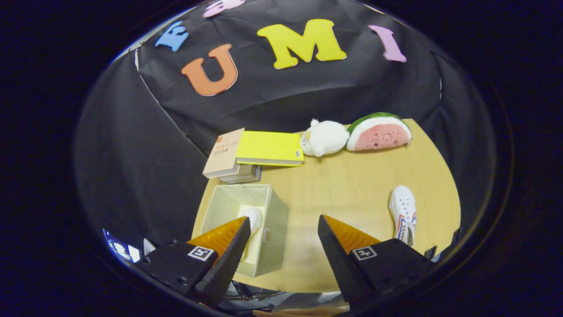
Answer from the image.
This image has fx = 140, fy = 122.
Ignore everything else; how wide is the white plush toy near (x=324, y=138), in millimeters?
Roughly 178 mm.
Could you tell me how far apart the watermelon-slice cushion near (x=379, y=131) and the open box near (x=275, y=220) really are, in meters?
It's about 0.478 m.
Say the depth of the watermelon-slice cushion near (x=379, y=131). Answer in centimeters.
Roughly 42.0 cm from the viewpoint.
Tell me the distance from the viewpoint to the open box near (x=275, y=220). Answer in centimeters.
Roughly 33.0 cm from the viewpoint.
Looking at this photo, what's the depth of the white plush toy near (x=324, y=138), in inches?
Roughly 19.4 in.
